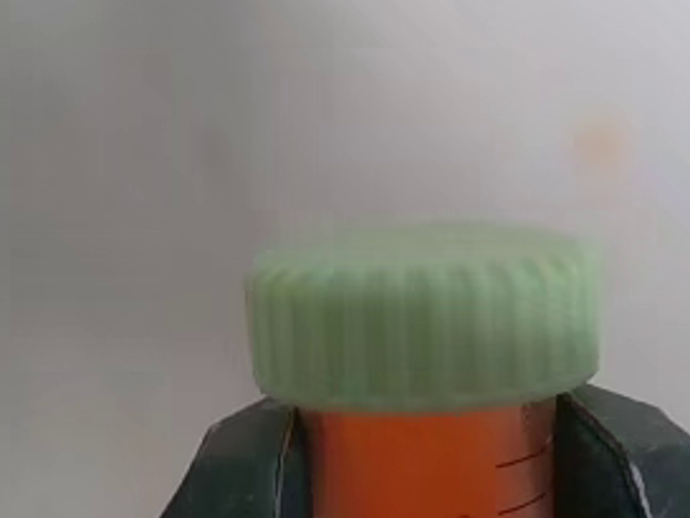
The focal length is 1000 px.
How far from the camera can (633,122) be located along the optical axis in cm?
18.7

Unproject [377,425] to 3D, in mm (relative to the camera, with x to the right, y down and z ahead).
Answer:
(3, 14, 85)

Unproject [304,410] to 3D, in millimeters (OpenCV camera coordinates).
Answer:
(-4, 14, 88)

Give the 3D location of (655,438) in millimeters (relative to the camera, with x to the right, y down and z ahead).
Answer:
(24, 14, 77)

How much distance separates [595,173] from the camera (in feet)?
0.600

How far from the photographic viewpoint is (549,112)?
18.2cm

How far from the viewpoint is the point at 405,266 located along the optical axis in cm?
8.3

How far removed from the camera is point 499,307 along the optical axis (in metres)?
0.084

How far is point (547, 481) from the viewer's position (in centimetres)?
9.0

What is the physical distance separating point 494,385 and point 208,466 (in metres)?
0.025

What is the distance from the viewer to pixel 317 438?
0.088 m

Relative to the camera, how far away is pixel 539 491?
0.293ft

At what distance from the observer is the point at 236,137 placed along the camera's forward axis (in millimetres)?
160
